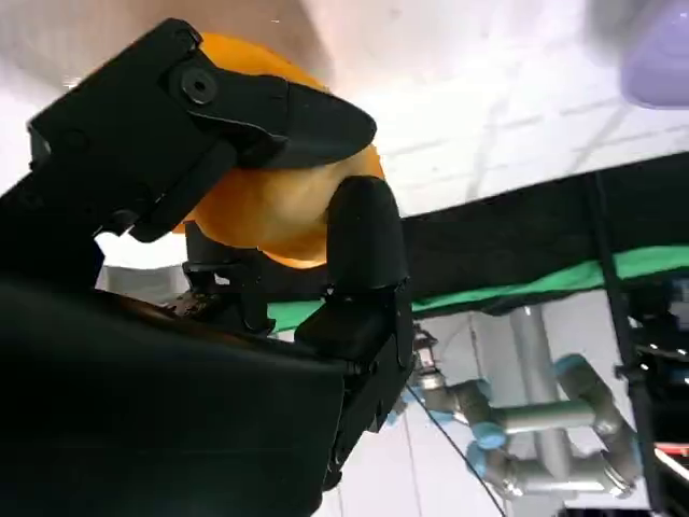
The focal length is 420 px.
Say the depth of point (446,77). Report lengths in cm. Roughly is fine.
20 cm
How much distance separates the camera from point (441,332) (cm)? Roughly is fine.
185 cm
checking depth order, point (624,154) or point (460,484) nearer the camera?
point (624,154)
Not the pixel distance, the real one: how far is point (446,77) from point (624,154) (cm)? Roughly is fine.
28 cm
From where this photo was taken, how far away is point (458,102) (cm)? Roughly is fine.
23 cm
does the camera sit more than 50 cm from point (551,136)
nope
